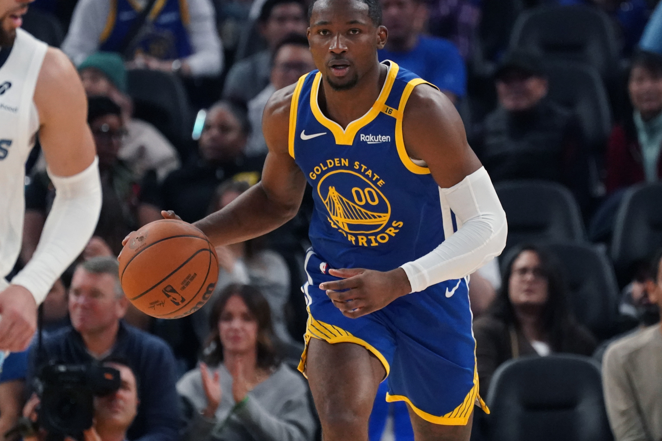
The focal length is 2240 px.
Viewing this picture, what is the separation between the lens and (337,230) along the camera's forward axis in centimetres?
793

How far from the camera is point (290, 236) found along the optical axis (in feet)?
47.4

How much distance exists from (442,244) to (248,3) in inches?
524

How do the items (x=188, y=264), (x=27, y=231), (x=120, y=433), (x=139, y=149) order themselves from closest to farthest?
(x=188, y=264) < (x=120, y=433) < (x=27, y=231) < (x=139, y=149)

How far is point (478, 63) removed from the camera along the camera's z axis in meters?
18.3

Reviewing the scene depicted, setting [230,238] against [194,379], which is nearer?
[230,238]

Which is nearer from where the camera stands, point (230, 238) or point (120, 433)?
point (230, 238)

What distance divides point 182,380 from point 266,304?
608 mm

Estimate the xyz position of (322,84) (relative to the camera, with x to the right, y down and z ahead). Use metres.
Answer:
(-0.03, -0.48, 7.89)

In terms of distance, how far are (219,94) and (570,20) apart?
2.96 meters

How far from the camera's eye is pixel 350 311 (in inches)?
268

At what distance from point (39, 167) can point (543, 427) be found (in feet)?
13.2

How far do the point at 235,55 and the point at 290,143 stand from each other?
12172 mm

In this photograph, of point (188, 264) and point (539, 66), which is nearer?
point (188, 264)

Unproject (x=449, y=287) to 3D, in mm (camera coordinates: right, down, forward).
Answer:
(416, 237, 7874)

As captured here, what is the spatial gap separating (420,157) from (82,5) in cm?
1026

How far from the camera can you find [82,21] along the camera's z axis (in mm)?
17483

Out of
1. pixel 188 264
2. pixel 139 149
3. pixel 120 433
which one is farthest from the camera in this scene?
pixel 139 149

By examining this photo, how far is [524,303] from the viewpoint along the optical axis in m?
12.8

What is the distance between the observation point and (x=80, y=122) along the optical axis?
8.16 m

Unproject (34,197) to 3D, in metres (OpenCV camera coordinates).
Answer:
(-1.77, -0.14, 13.35)

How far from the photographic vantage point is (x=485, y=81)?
18.2 m

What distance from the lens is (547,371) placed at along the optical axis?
12.1 meters
